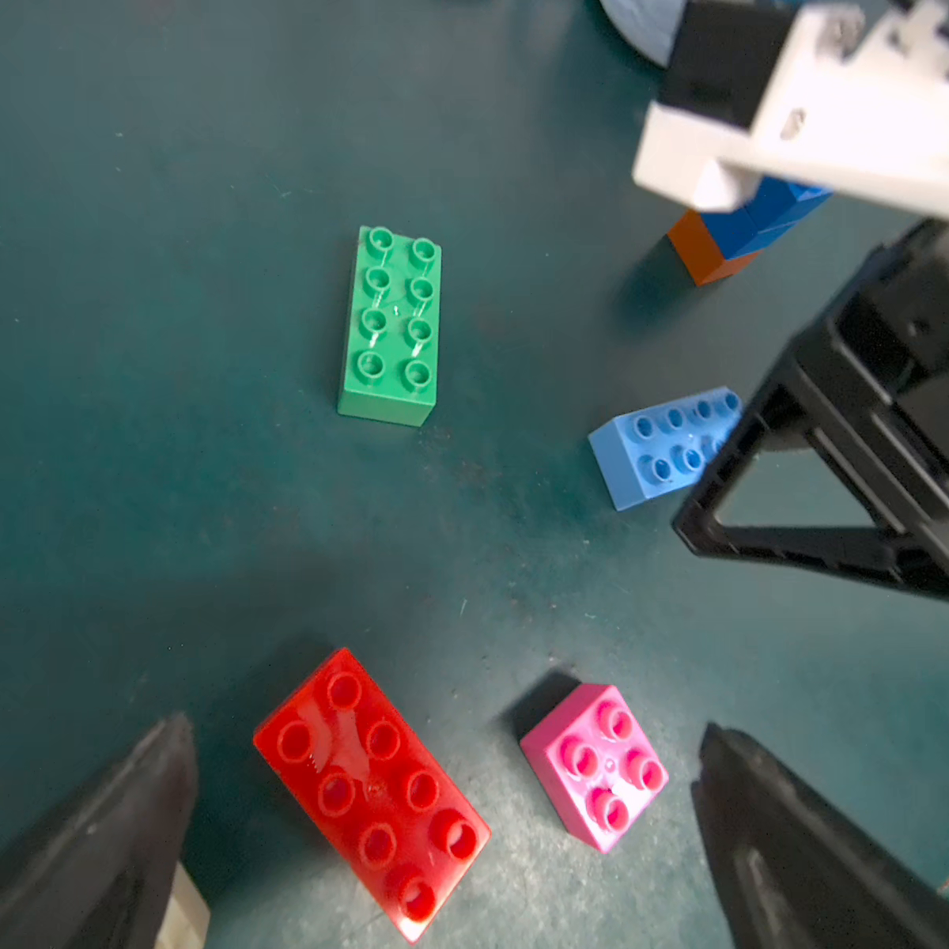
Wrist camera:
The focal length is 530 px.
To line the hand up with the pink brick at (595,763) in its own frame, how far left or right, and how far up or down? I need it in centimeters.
The gripper should go 4.3 cm right and 5.5 cm down.
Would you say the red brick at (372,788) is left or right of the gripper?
Left, I think.
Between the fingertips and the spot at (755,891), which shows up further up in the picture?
In the picture, the fingertips appear further up.
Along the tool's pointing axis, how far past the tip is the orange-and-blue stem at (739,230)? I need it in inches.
I'd say 7.7 in.
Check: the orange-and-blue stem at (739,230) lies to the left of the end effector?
no
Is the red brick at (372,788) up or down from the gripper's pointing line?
In the tool frame, pointing straight at the red brick at (372,788) requires the gripper to move down.
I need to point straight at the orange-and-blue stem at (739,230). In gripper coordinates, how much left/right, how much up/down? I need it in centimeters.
Shift 13.2 cm right and 6.7 cm up.
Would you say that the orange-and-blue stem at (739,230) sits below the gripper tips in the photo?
No.
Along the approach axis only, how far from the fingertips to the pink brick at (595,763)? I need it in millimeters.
38 mm ahead.
